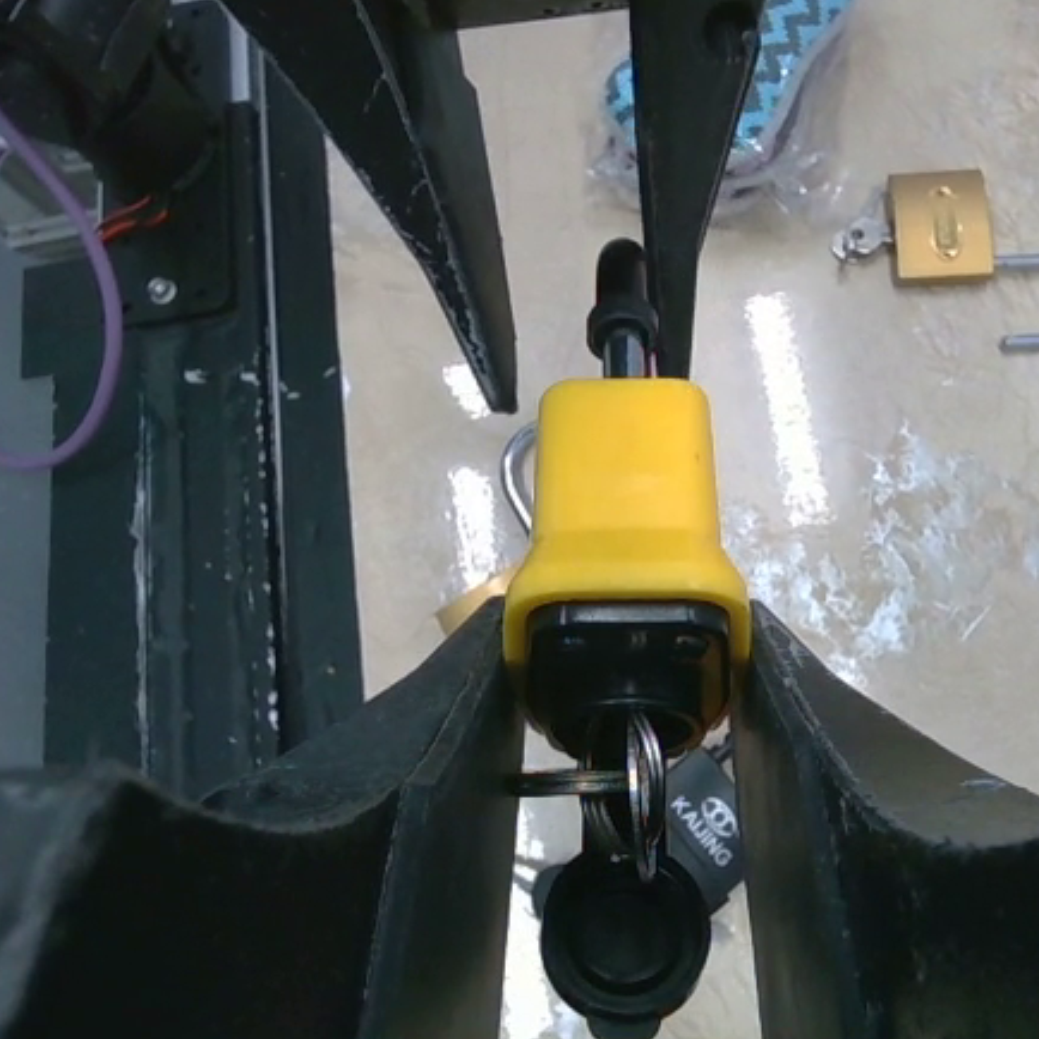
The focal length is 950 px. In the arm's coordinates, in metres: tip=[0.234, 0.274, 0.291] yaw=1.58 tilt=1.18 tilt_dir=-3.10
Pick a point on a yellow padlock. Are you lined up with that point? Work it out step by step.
Yellow padlock: pixel (618, 515)
Spot straight below the gripper: (630, 618)
Error right in the image: about 0.002 m
Error up in the image: about 0.005 m
Image right, in the arm's axes = (cos(yaw), sin(yaw)) = (cos(1.58), sin(1.58)) = (-0.009, 1.000)
Image up, in the arm's axes = (-sin(yaw), cos(yaw)) = (-1.000, -0.009)
Move = error right * image right + error up * image up = 0.002 * (-0.009, 1.000) + 0.005 * (-1.000, -0.009) = (-0.005, 0.002) m
Target = tip + move = (0.234, 0.274) + (-0.005, 0.002) = (0.229, 0.276) m
Distance to move = sqrt((-0.005)^2 + 0.002^2) = 0.005 m
Lined up (within 0.02 m)? 0.005 < 0.02, so yes
